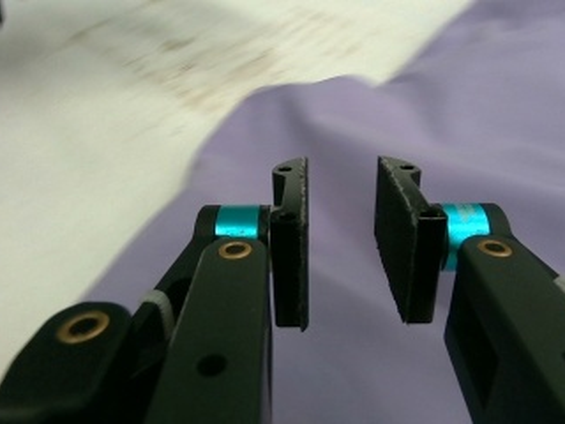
How much distance separates the camera from the surface at (493, 64) in millimetres? A rough figure will do.
212
Camera-wise, the surface at (311, 272) or the surface at (196, 99), which is closer?
surface at (311, 272)
How distant is the surface at (196, 99) from the surface at (493, 64) in millimetres? A rough figure will do.
173
